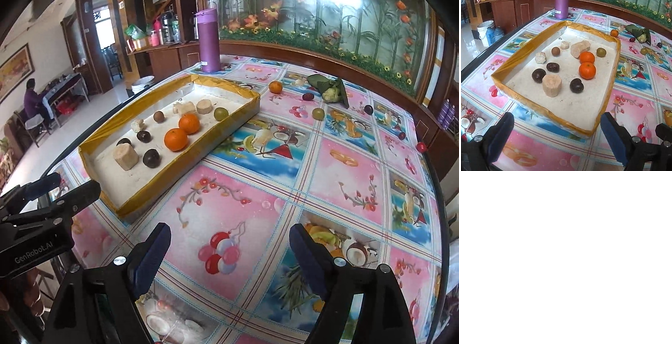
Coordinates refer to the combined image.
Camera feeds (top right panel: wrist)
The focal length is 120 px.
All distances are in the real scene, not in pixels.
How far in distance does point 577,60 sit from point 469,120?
263 mm

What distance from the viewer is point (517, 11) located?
121.2 cm

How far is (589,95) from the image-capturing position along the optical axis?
0.223 m

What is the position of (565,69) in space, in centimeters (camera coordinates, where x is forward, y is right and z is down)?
(26.5, -0.1, -3.4)

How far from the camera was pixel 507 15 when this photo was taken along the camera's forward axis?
4.089 ft

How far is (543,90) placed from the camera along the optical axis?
0.222 m

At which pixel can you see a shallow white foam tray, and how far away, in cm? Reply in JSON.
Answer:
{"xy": [606, 102], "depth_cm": 18.1}

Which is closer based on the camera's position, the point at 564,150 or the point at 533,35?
the point at 564,150

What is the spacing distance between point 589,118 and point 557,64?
12.7cm

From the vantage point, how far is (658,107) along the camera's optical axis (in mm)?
219

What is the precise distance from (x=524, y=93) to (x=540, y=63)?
0.085m

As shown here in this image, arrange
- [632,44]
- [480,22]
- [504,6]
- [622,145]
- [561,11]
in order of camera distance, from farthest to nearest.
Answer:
1. [480,22]
2. [504,6]
3. [561,11]
4. [632,44]
5. [622,145]

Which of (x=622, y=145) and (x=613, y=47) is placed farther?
(x=613, y=47)

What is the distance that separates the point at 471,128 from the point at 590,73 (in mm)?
238

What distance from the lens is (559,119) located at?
0.150 metres

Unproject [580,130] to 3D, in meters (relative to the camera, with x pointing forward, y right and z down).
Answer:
(0.148, 0.019, 0.058)

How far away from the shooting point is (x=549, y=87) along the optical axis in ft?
0.627

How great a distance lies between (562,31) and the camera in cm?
35.7
